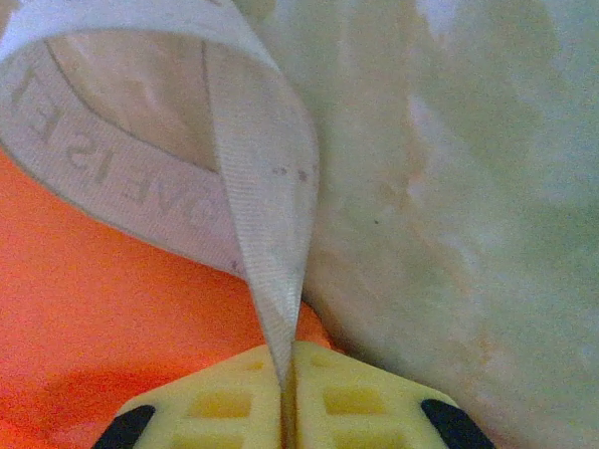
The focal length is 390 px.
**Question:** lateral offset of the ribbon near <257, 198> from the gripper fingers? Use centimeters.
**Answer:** left by 0.6 centimeters

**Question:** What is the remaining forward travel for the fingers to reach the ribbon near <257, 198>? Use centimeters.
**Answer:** 0.7 centimeters

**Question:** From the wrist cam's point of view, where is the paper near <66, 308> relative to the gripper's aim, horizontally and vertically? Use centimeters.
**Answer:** left by 6.1 centimeters; up by 0.2 centimeters

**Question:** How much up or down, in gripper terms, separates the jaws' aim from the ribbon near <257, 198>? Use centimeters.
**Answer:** up by 3.9 centimeters

